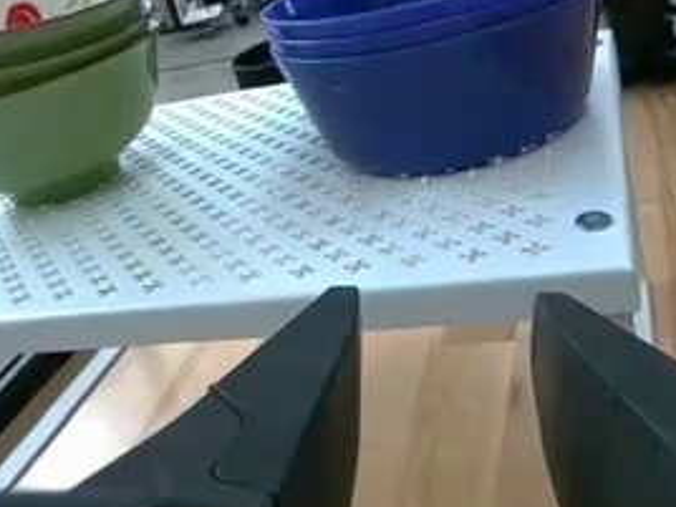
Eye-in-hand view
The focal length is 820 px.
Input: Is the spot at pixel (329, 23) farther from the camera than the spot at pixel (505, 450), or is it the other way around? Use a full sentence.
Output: Comparing the spot at pixel (505, 450) and the spot at pixel (329, 23), the more distant object is the spot at pixel (505, 450).
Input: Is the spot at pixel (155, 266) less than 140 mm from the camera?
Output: no
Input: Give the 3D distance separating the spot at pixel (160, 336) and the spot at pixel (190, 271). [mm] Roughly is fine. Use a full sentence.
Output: The 3D distance between the spot at pixel (160, 336) and the spot at pixel (190, 271) comes to 24 mm.
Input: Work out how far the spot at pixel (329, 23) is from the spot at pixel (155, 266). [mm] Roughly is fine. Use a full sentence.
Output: The spot at pixel (155, 266) lies at a distance from the spot at pixel (329, 23) of about 92 mm.
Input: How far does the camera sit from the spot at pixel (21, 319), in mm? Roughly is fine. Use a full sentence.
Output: The range from the camera to the spot at pixel (21, 319) is 244 mm.
